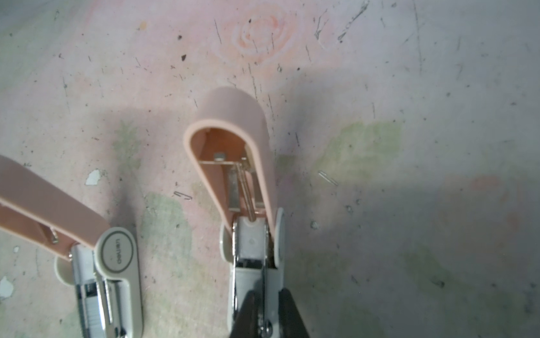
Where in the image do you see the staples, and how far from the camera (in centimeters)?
[249, 282], 9.4 centimeters

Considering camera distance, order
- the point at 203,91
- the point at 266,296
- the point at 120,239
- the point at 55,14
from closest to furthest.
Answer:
the point at 266,296 < the point at 120,239 < the point at 203,91 < the point at 55,14

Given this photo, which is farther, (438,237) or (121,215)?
(121,215)

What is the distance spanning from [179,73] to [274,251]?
122 millimetres

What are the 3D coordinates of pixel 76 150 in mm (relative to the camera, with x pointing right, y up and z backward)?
(-135, 12, -149)

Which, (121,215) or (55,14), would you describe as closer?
(121,215)

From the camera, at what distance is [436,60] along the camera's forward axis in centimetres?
11.8

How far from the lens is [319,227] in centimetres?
11.4

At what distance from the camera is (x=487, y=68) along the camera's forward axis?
0.11 meters

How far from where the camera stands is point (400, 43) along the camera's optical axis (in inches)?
4.84

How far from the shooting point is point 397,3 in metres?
0.13

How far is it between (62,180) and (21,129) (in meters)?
0.06

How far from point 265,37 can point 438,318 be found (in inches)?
6.52

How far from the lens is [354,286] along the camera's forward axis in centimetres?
10.6

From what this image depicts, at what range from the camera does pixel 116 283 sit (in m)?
0.12

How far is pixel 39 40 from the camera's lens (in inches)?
6.78

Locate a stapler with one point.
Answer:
(234,135)

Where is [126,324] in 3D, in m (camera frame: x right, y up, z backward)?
(-0.078, -0.079, -0.114)

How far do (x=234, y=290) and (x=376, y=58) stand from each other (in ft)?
0.44
